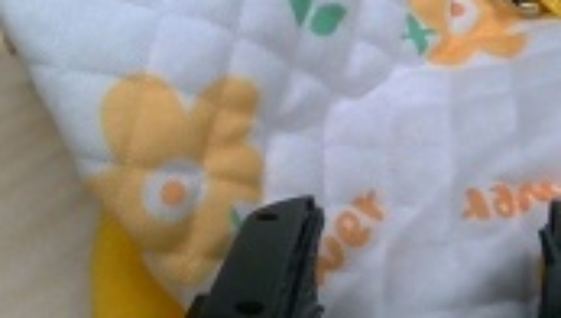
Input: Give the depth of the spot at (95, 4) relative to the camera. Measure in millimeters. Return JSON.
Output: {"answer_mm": 99}
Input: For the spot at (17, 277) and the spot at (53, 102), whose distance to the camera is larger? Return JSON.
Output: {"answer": "spot at (17, 277)"}
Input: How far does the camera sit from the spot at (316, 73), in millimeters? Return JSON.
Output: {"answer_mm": 112}
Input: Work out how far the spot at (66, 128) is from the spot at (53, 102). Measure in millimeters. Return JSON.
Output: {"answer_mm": 4}
